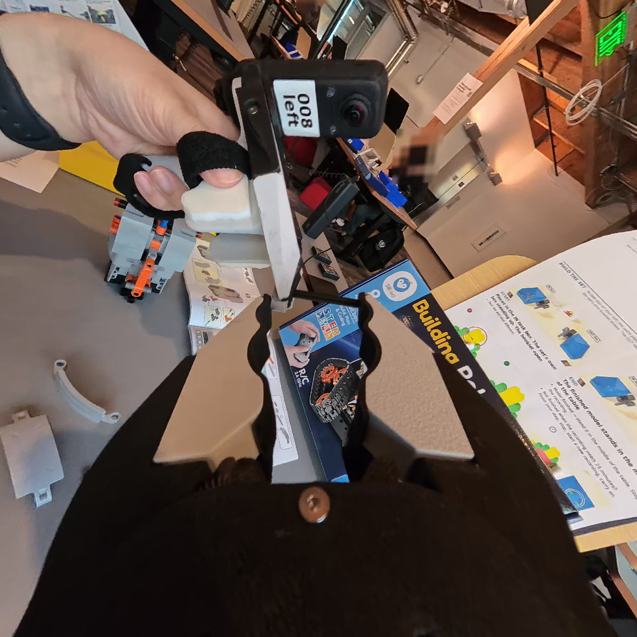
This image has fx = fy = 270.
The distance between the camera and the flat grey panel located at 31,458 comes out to 7.5 inches.
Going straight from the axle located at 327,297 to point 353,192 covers 24.3 inches.
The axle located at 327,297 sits 6.0 inches from the camera.
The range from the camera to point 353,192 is 26.8 inches.
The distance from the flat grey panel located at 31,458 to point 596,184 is 284.4 inches.
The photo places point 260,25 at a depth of 187.0 inches.
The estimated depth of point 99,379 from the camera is 10.0 inches.
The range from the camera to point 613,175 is 178.0 inches.
